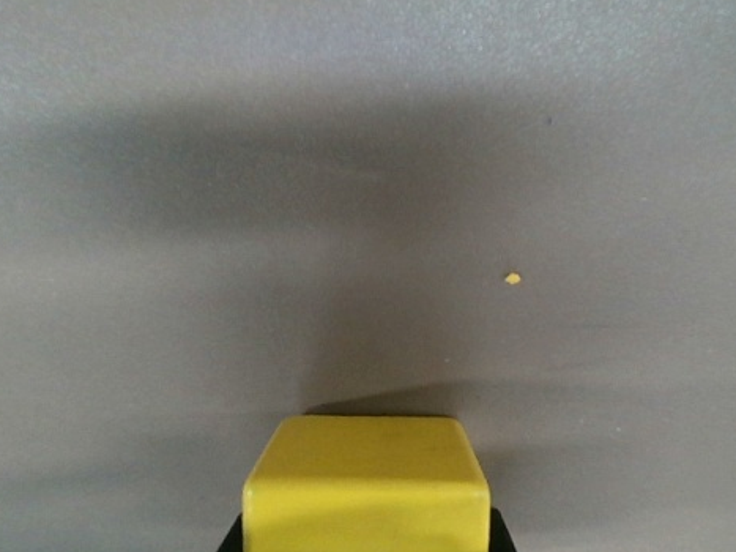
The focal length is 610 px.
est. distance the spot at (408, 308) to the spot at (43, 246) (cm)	9.5
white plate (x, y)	Not in this picture.
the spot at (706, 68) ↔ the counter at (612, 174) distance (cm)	2.9
